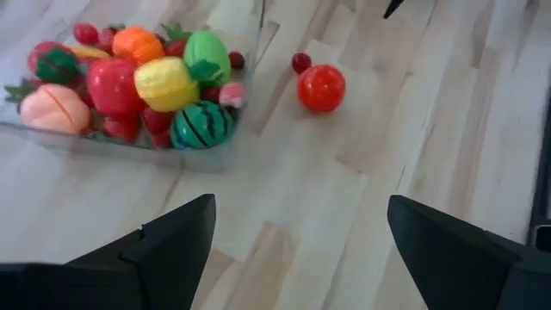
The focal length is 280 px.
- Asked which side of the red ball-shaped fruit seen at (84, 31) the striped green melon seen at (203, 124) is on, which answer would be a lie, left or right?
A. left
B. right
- A
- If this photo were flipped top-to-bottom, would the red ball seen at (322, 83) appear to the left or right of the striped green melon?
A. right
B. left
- A
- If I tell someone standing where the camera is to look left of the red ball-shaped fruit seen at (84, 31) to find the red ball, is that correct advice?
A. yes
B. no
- B
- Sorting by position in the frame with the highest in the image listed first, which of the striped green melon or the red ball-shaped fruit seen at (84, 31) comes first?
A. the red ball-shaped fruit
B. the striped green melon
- A
